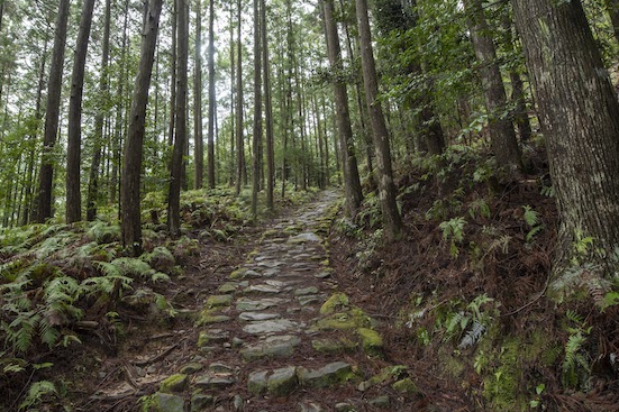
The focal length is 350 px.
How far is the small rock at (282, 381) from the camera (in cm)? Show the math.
Edge pixels: (267, 380), (297, 380)
Actual size ≈ 30.1 cm
Apparent size = 297 − 267 = 30 px
Depth = focal length × actual size / apparent size = 350 × 30.1 / 30 = 351.2 cm
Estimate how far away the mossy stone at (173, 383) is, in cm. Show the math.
Edge pixels: (159, 384), (187, 382)
Actual size ≈ 29.6 cm
Apparent size = √((187 − 159)² + (384 − 382)²) = 28 px
Depth = focal length × actual size / apparent size = 350 × 29.6 / 28 = 370.0 cm
